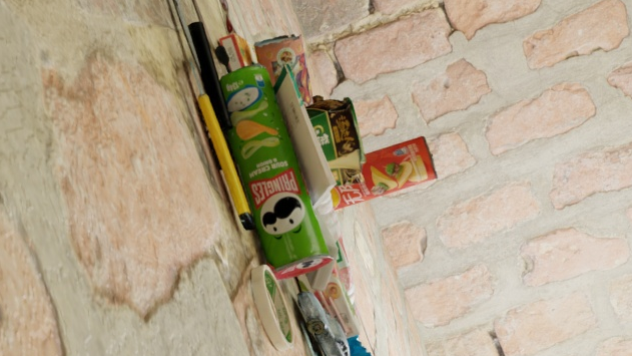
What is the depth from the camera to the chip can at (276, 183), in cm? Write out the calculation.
Edges: (234, 70), (305, 274)
Real span across the line of sight ≈ 24.1 cm
Apparent span = sqrt((305 - 234)^2 + (274 - 70)^2) = 216 px
Focal length ≈ 920 px
Depth = focal length * real span / apparent span = 920 * 24.1 / 216 = 102.6 cm
